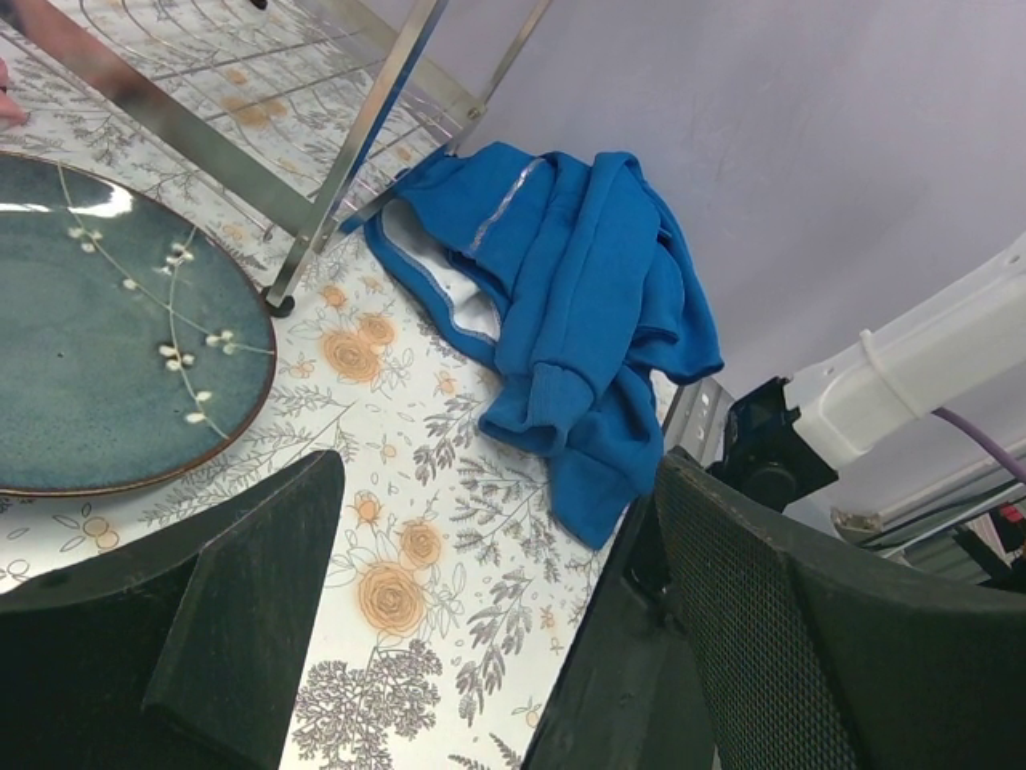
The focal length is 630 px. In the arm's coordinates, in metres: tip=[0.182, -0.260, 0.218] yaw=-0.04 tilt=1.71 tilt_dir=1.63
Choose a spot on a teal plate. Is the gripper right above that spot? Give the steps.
Teal plate: pixel (137, 336)
Where the gripper would land: (220, 734)
Offset right in the image ~ -0.111 m
Offset up in the image ~ 0.171 m
Image right, in the arm's axes = (cos(yaw), sin(yaw)) = (cos(-0.04), sin(-0.04)) = (0.999, -0.040)
Image up, in the arm's axes = (-sin(yaw), cos(yaw)) = (0.040, 0.999)
Move = offset right * image right + offset up * image up = -0.111 * (0.999, -0.040) + 0.171 * (0.040, 0.999) = (-0.104, 0.175) m
Goal = tip + move = (0.182, -0.260) + (-0.104, 0.175) = (0.078, -0.085) m
Distance to move = sqrt((-0.104)**2 + 0.175**2) = 0.204 m
Lined up (within 0.02 m)? 0.204 >= 0.02, so no
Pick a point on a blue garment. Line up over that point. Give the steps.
Blue garment: pixel (574, 252)
Where the gripper would land: (220, 734)
Offset right in the image ~ 0.143 m
Offset up in the image ~ 0.399 m
Image right, in the arm's axes = (cos(yaw), sin(yaw)) = (cos(-0.04), sin(-0.04)) = (0.999, -0.040)
Image up, in the arm's axes = (-sin(yaw), cos(yaw)) = (0.040, 0.999)
Move = offset right * image right + offset up * image up = 0.143 * (0.999, -0.040) + 0.399 * (0.040, 0.999) = (0.159, 0.393) m
Goal = tip + move = (0.182, -0.260) + (0.159, 0.393) = (0.341, 0.133) m
Distance to move = sqrt(0.159**2 + 0.393**2) = 0.424 m
Lined up already (within 0.02 m)? 0.424 >= 0.02, so no
